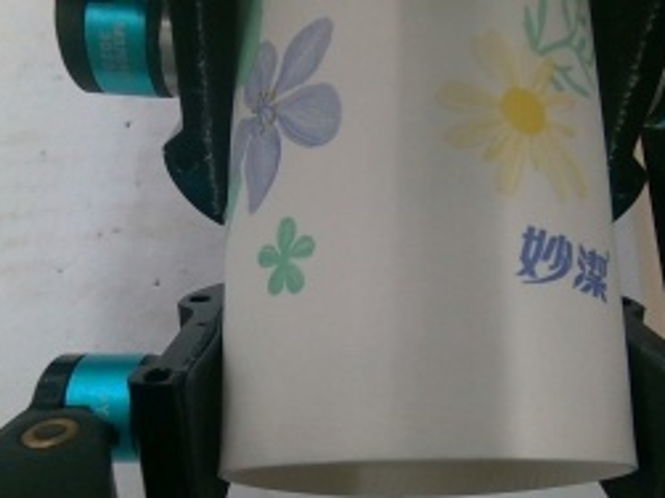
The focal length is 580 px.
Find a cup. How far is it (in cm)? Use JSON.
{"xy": [425, 266], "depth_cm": 5.7}
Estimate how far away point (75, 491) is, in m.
0.054
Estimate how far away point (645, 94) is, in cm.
8.5
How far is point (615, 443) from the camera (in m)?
0.062
